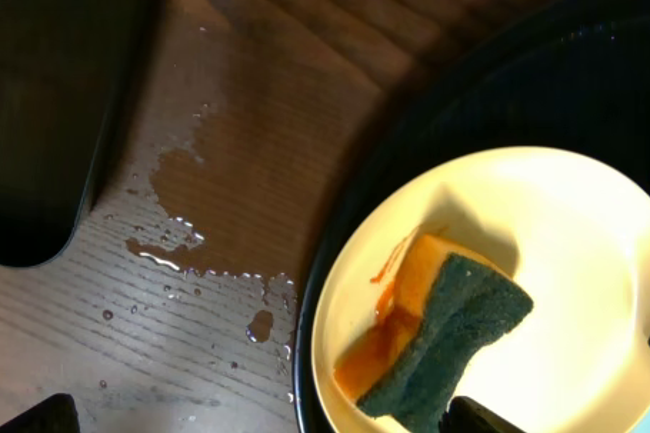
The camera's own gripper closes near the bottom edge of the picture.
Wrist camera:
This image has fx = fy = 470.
<question>need the TCP aimed at the tray at 569,85, camera frame up or down?</question>
<answer>up</answer>
<question>Checking alignment with the yellow plate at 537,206: does the arm go left or right?</question>
<answer>right</answer>
<question>Does the tray at 569,85 lie left or right of the jaws?</question>
<answer>right</answer>
